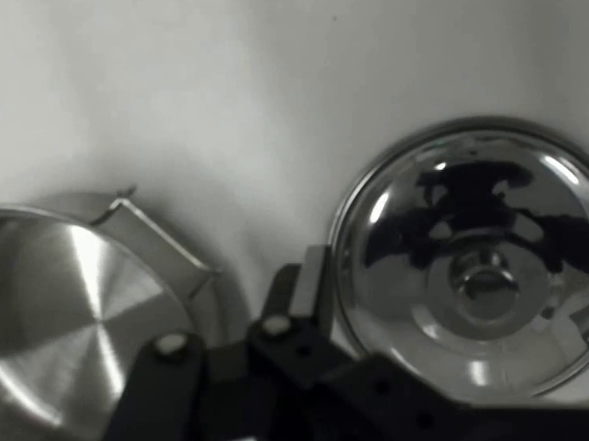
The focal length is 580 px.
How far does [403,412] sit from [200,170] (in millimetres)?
118

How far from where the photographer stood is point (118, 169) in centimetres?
19.1

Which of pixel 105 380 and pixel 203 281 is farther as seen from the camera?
pixel 105 380

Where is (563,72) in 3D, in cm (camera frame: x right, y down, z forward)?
(7.5, -4.2, 15.5)

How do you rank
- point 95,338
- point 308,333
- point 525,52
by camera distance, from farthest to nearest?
point 95,338 → point 525,52 → point 308,333

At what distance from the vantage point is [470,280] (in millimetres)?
175

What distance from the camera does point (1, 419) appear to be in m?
0.206

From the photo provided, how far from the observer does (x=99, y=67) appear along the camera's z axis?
18.3 centimetres

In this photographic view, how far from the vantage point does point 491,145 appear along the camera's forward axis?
163mm

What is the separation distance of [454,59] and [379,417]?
0.364 feet

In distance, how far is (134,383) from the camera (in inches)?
4.05

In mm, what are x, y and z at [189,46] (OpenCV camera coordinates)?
(-30, -51, 175)

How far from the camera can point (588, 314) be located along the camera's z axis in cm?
17.0

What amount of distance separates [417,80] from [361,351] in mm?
88

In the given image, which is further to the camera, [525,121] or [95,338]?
[95,338]

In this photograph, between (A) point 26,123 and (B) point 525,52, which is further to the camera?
(A) point 26,123

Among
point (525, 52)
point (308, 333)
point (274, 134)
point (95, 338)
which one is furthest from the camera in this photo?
point (95, 338)

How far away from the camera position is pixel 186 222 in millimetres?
191

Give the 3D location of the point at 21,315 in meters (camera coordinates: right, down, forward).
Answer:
(-0.086, 0.030, 0.203)

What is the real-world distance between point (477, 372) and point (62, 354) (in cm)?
13.6

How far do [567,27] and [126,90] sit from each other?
13.0 cm

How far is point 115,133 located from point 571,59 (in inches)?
5.39

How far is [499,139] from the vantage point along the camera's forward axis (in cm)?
16.2
